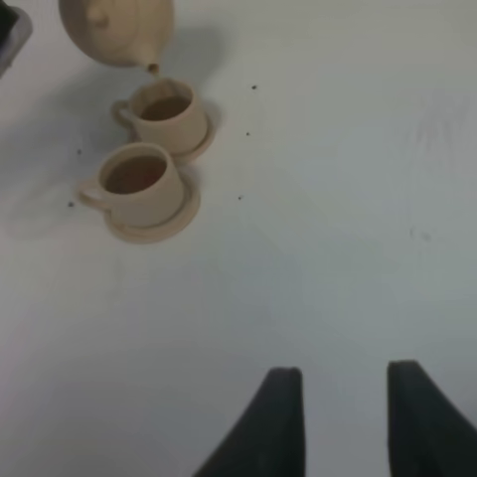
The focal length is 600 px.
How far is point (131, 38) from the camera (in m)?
0.426
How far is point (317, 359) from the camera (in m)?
0.383
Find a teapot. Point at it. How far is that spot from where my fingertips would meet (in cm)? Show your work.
Where the fingertips would meet: at (332, 389), depth ~ 12.0 cm
Teapot: at (115, 30), depth ~ 41.7 cm
Forward = object depth - fingertip depth = 41.7 - 12.0 = 29.7 cm
Right of the fingertips ~ -14.2 cm
Down from the fingertips ~ -17.2 cm
Straight-line distance = sqrt(forward**2 + right**2 + down**2) = sqrt(29.7**2 + (-14.2)**2 + (-17.2)**2) = 37.1 cm
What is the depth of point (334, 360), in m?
0.382
